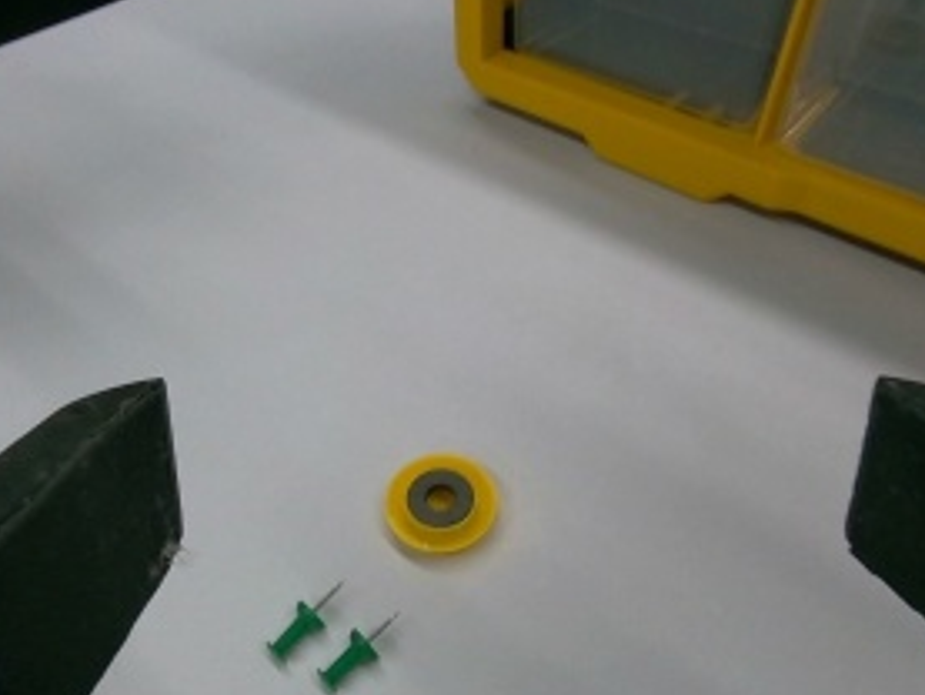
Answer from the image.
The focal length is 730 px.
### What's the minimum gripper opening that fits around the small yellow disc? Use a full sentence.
The small yellow disc has a width of 2.9 centimetres.

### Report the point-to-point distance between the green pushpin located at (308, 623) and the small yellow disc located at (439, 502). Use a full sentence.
The green pushpin located at (308, 623) and the small yellow disc located at (439, 502) sit about 4.4 centimetres from each other.

